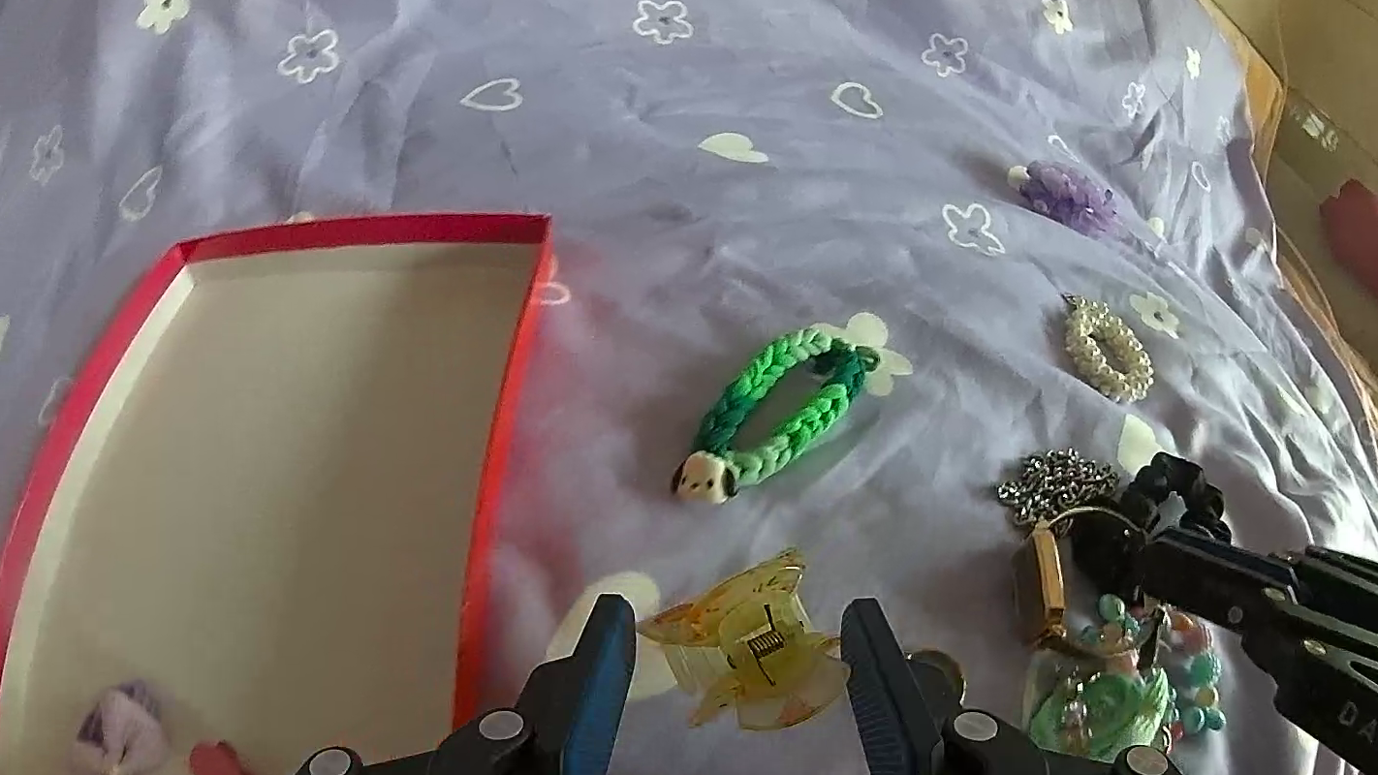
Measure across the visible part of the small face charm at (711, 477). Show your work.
Real size ≈ 1.9 cm
Endpoints: (675, 473), (735, 481)
Apparent size = √((735 − 675)² + (481 − 473)²) = 61 px
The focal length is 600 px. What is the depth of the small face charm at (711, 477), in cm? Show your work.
Depth = focal length × real size ÷ apparent size = 600 × 1.9 ÷ 61 = 18.7 cm
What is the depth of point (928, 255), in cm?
27.7
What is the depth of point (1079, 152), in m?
0.466
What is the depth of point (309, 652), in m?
0.134
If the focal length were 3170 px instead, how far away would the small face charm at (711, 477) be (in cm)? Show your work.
Depth = focal length × real size ÷ apparent size = 3170 × 1.9 ÷ 61 = 98.7 cm
